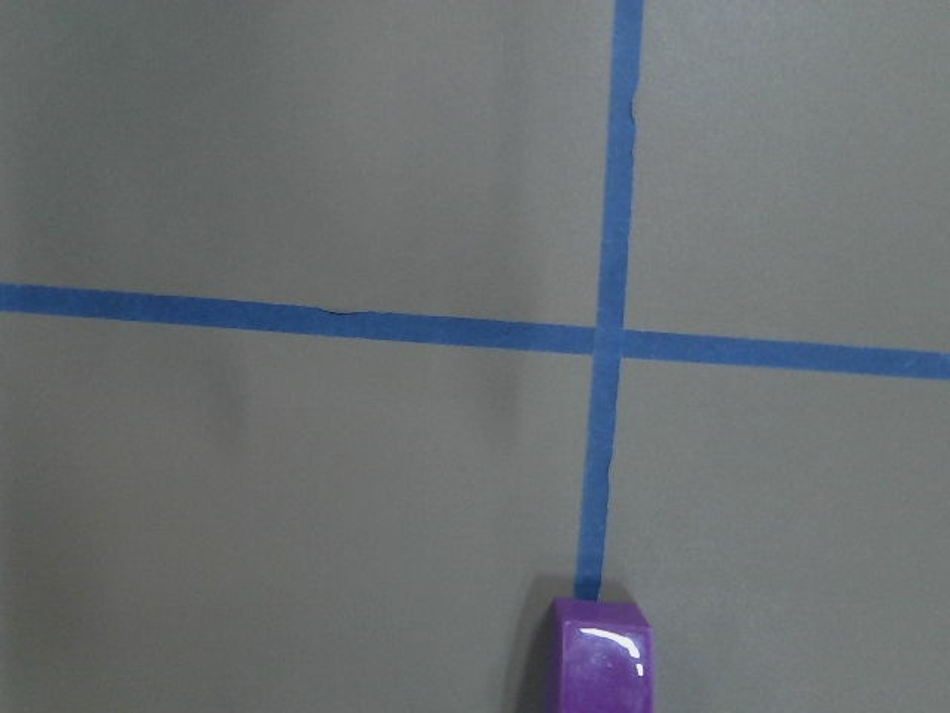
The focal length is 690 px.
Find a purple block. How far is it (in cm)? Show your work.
Position in the image: (601, 667)
Edge pixels: (554, 655), (652, 655)
Size in the image = 652 - 554 = 98 px
Actual size ~ 3.2 cm
Distance = focal length * actual size / size in the image = 690 * 3.2 / 98 = 22.5 cm
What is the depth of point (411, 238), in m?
0.243
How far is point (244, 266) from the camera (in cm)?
24.2
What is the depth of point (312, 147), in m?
0.241
